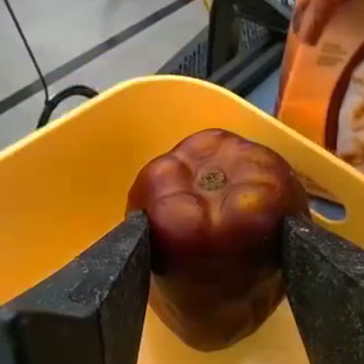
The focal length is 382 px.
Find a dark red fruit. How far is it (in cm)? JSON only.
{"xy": [212, 248], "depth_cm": 9.3}
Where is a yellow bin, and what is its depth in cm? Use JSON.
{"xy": [42, 208], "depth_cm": 14.7}
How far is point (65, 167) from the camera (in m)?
0.146
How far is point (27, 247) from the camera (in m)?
0.151
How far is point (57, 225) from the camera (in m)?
0.157
